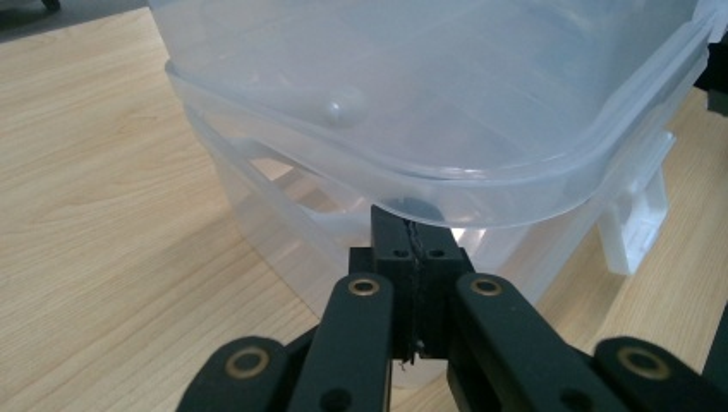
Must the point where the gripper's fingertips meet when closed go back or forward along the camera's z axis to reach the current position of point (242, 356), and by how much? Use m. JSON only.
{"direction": "back", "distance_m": 0.055}

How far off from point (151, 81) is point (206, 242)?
197 millimetres

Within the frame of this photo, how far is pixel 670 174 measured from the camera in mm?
331

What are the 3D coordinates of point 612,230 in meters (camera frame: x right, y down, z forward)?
(0.126, 0.012, 0.189)

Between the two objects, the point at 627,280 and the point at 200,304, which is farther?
the point at 627,280

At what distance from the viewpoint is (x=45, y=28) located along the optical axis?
1.365 meters

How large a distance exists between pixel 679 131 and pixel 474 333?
44.1cm

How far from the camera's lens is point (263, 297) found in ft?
0.748

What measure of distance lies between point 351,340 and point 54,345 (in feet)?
0.741

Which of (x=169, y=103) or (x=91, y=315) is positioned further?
(x=169, y=103)

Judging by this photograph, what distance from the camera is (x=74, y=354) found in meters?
0.199

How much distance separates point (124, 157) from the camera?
0.288 meters

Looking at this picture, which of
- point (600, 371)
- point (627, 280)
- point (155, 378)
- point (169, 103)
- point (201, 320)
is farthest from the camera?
point (169, 103)

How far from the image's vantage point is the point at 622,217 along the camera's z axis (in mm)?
189

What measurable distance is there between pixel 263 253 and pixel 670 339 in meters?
0.262

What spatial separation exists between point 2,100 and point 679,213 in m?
0.571

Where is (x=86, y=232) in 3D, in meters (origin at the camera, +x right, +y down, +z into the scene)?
(-0.184, 0.017, 0.245)

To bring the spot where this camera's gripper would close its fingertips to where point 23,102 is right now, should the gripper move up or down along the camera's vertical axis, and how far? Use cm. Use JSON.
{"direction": "up", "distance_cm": 9.6}

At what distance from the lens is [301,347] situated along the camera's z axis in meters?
0.065

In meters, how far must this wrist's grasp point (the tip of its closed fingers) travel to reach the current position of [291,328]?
0.133

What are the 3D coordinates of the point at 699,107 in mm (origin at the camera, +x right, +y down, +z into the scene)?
(366, -108, 404)

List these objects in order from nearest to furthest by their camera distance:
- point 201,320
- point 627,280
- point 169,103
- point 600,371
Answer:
point 600,371 → point 201,320 → point 627,280 → point 169,103

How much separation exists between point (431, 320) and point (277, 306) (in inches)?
6.38

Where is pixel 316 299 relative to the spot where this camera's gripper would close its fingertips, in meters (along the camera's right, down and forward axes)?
(-0.037, 0.047, 0.105)

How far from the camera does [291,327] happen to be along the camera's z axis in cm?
21.8

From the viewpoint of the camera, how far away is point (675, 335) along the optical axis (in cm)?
23.4

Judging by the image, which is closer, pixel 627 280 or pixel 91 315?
pixel 91 315
